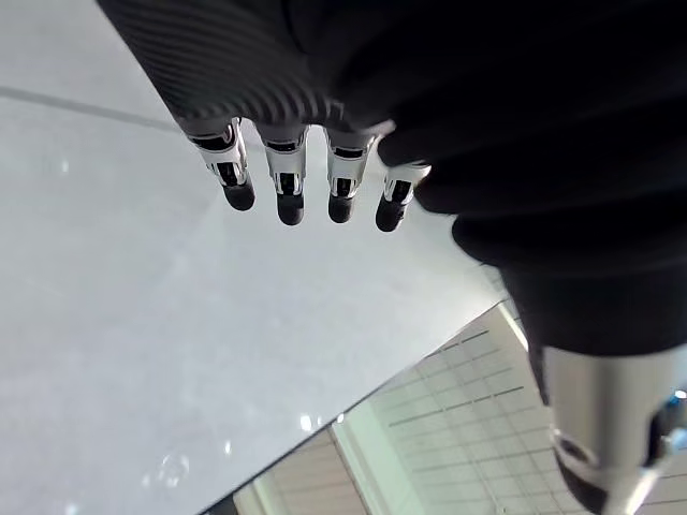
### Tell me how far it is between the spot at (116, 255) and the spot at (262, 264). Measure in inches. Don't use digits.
eight inches

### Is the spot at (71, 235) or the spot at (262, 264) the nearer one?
the spot at (71, 235)

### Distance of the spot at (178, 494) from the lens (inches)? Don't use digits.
twelve inches

